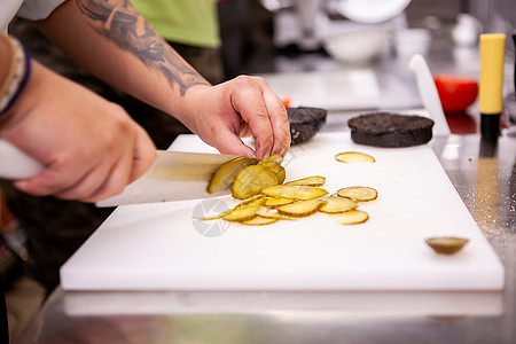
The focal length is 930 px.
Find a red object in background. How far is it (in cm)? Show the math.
Pixel: (455, 92)
Endpoints: (434, 80), (475, 99)
Span in pixels = sqrt((475 - 434)^2 + (99 - 80)^2) = 45 px
Real span ≈ 7.3 cm
Depth = focal length * real span / span in pixels = 930 * 7.3 / 45 = 150.9 cm
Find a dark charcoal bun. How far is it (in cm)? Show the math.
Pixel: (390, 130)
Endpoints: (350, 127), (431, 130)
Span in pixels = sqrt((431 - 350)^2 + (130 - 127)^2) = 81 px
Real span ≈ 10.8 cm
Depth = focal length * real span / span in pixels = 930 * 10.8 / 81 = 124.0 cm
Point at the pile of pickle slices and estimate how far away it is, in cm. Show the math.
Pixel: (287, 195)
Endpoints: (209, 188), (374, 197)
Span in pixels = sqrt((374 - 209)^2 + (197 - 188)^2) = 165 px
Real span ≈ 19.1 cm
Depth = focal length * real span / span in pixels = 930 * 19.1 / 165 = 107.7 cm
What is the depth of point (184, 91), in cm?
122.5
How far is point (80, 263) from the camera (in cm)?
97.0
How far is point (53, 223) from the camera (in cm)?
171.3
